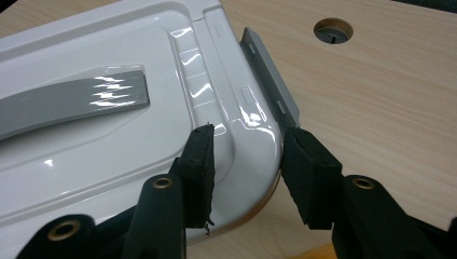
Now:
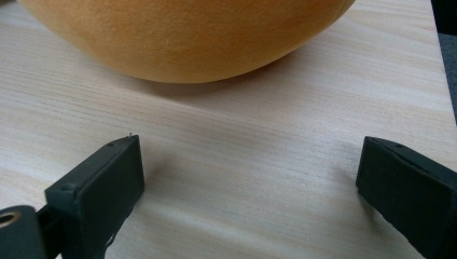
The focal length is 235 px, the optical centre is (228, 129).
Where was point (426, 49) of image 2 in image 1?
out of view
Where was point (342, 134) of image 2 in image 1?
out of view
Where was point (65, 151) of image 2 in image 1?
out of view
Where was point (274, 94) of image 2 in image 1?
out of view
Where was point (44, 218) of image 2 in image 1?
on the gripper
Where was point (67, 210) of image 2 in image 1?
on the gripper
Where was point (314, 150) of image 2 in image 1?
out of view
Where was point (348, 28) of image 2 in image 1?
out of view
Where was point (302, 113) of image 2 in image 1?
out of view
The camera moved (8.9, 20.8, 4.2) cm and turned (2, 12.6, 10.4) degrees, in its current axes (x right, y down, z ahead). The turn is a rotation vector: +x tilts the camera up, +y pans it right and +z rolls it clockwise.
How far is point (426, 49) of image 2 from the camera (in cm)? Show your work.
In image 1: out of view, so can't triangulate
Estimated depth ≈ 13.5 cm
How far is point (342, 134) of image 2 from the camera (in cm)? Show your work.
In image 1: out of view, so can't triangulate
Estimated depth ≈ 11.1 cm
